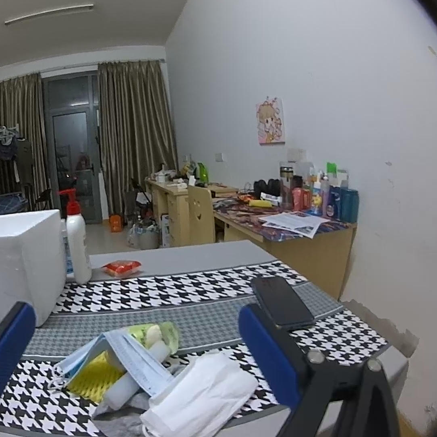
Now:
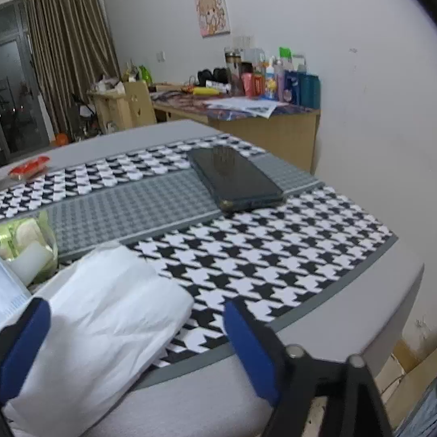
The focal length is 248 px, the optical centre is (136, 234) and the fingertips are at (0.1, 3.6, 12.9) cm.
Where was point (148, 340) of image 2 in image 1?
[235, 402]
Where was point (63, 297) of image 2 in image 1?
[193, 377]
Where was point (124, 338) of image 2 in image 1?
[225, 400]
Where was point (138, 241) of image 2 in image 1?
[221, 348]
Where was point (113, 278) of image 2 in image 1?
[219, 370]
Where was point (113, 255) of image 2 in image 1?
[216, 357]
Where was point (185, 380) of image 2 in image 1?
[251, 424]
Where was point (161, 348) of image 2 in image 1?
[239, 408]
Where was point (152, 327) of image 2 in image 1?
[238, 396]
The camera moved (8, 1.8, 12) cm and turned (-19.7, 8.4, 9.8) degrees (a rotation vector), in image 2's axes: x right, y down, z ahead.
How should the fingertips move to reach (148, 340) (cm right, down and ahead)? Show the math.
Same point in image 1: (235, 402)
Lens distortion: too large to triangulate
Depth by eye ≈ 12.1 cm
Right of the camera ≈ 0.7 cm
Down from the camera ≈ 5.6 cm
Offset = (right, down, depth) - fingertips = (0.7, 5.6, 12.1) - (0.1, 3.6, 12.9) = (0.6, 2.0, -0.8) cm
Would the fingertips close on that exact spot? maybe
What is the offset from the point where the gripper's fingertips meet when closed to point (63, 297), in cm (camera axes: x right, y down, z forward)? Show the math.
Same point in image 1: (193, 377)
Lens distortion: too large to triangulate
Depth by eye ≈ 13.3 cm
Right of the camera ≈ -4.1 cm
Down from the camera ≈ 3.5 cm
Offset = (right, down, depth) - fingertips = (-4.1, 3.5, 13.3) - (0.1, 3.6, 12.9) = (-4.2, -0.1, 0.4) cm
Would the fingertips close on that exact spot? maybe
